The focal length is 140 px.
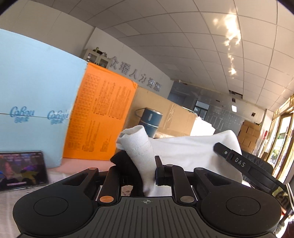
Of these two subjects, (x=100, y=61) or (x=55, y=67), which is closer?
(x=55, y=67)

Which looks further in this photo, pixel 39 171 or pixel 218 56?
pixel 218 56

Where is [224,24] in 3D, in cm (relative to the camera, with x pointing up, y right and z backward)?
(158.6, 119.9, -144.9)

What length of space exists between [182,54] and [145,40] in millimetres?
1051

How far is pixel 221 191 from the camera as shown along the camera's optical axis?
0.060 meters

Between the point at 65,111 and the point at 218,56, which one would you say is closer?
the point at 65,111

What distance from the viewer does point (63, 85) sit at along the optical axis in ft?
0.769

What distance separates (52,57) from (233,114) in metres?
5.788

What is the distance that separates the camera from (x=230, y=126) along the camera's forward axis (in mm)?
4734

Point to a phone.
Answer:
(22, 170)

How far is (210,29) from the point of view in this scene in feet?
5.751

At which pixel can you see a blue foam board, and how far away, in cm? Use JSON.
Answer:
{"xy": [35, 102], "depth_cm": 19.2}

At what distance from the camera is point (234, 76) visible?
297.7 cm

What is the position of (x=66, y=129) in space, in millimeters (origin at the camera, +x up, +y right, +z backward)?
(-7, -189, -280)

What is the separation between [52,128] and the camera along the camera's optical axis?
0.807 feet

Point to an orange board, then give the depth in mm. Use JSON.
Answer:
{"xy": [103, 119], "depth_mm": 396}

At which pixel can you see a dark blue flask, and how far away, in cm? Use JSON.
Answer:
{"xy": [151, 121], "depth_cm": 42.6}

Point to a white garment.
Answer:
(185,152)

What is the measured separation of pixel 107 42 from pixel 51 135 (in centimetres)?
417.6

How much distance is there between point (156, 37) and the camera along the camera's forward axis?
2858 mm

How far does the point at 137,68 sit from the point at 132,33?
1.658 meters

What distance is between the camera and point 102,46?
11.029ft
